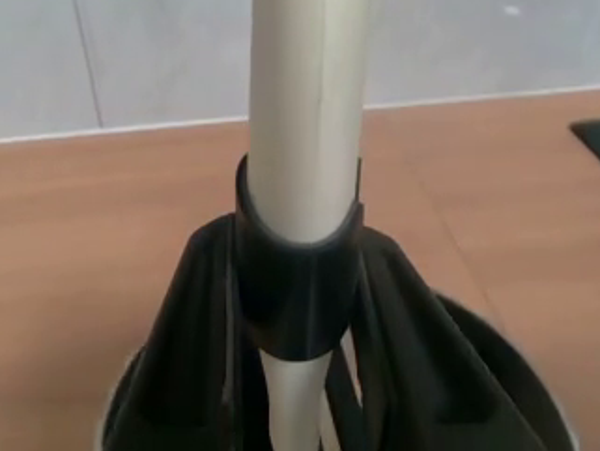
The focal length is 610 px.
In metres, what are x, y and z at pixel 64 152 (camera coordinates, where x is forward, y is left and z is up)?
(0.621, 0.245, 0.076)

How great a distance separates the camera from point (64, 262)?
0.498 m

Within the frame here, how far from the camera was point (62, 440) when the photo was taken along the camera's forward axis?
37.4 centimetres

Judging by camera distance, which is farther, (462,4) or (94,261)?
(462,4)

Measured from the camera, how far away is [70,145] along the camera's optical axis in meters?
0.633

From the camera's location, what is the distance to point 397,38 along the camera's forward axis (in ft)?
2.385

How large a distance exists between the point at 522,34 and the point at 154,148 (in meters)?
0.462

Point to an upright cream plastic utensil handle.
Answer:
(309, 96)

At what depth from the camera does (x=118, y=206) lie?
1.840 feet

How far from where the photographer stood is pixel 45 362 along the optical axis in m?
0.420

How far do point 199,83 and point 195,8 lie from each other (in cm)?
8.5

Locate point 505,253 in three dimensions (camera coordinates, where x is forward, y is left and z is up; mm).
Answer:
(562, -183, -26)

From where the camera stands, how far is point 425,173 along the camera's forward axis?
649 millimetres

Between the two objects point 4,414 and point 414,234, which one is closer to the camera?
point 4,414

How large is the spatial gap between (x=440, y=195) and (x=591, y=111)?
0.295 meters

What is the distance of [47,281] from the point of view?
1.574 ft

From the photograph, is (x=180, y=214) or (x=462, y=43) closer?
(x=180, y=214)

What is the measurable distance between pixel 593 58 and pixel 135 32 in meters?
0.576
